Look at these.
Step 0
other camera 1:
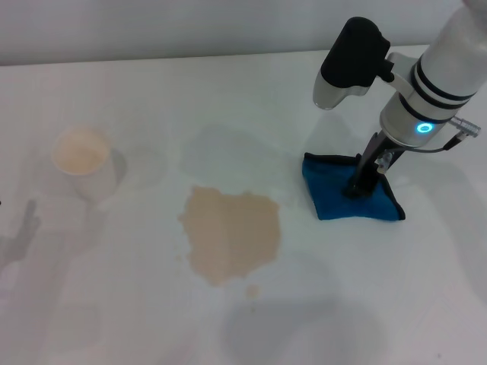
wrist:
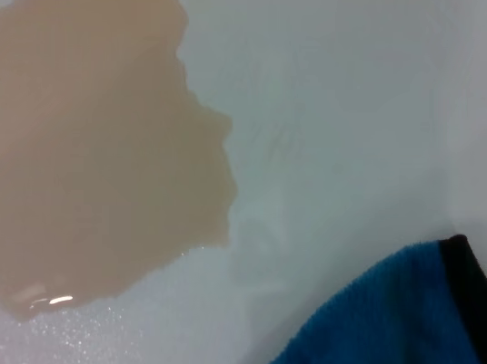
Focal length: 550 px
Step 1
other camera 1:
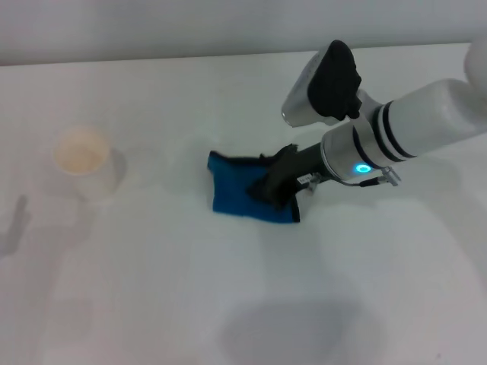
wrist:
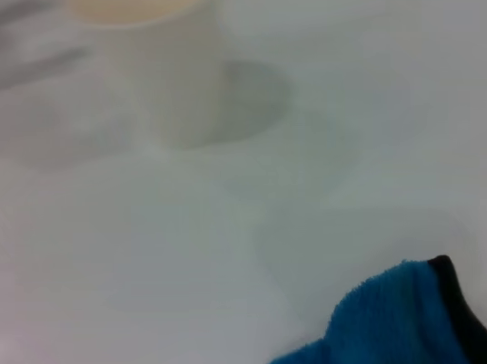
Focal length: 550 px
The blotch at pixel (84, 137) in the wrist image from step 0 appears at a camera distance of 25.0 centimeters.
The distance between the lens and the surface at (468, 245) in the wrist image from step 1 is 25.2 centimeters.
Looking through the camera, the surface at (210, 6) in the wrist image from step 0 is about 24.3 centimeters away.
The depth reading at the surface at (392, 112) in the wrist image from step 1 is 31.0 centimeters.
